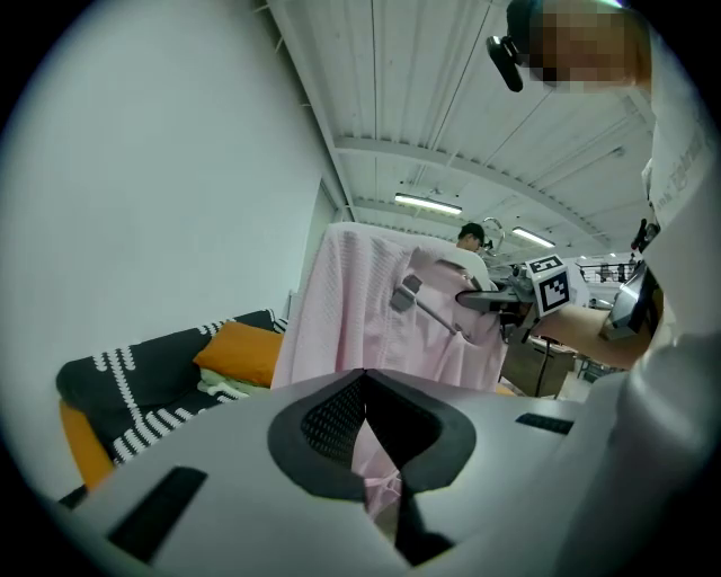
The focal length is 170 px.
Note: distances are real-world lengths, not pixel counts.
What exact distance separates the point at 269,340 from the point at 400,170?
2.660 m

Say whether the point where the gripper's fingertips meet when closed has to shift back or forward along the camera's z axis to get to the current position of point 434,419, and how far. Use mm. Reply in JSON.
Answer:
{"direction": "back", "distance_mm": 55}

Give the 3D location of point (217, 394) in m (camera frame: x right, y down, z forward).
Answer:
(-0.724, 0.548, 0.639)

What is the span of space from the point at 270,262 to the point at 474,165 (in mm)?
2563

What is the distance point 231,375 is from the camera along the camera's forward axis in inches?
28.18

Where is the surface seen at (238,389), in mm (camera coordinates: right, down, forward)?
(-639, 535, 712)

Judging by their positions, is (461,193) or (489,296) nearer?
(489,296)

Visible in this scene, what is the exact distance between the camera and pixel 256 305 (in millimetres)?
1311

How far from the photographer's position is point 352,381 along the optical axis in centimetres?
9.0

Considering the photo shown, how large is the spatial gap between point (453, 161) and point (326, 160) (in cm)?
163.8

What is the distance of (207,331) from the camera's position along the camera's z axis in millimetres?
795

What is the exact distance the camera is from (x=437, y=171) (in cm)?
200.2

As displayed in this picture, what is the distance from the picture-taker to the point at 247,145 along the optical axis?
2.610 ft

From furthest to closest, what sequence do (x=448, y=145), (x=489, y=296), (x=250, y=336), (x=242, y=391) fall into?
(x=448, y=145)
(x=250, y=336)
(x=242, y=391)
(x=489, y=296)

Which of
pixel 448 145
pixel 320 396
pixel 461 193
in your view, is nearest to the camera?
pixel 320 396

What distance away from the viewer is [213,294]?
0.859 metres

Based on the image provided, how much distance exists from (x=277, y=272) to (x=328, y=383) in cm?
168.0

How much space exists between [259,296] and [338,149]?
1.918 meters

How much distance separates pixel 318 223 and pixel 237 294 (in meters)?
2.066

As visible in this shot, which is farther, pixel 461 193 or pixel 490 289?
pixel 461 193

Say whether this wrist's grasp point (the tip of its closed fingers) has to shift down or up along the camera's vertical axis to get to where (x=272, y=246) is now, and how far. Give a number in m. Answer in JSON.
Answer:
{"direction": "up", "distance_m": 0.421}

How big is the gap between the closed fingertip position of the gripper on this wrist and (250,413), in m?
0.077

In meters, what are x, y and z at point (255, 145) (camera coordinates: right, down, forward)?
(-0.711, -0.968, 0.856)

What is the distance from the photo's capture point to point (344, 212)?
11.821ft

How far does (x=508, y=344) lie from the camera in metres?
0.247

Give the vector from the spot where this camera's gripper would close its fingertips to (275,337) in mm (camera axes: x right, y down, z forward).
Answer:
(-527, 253, 861)
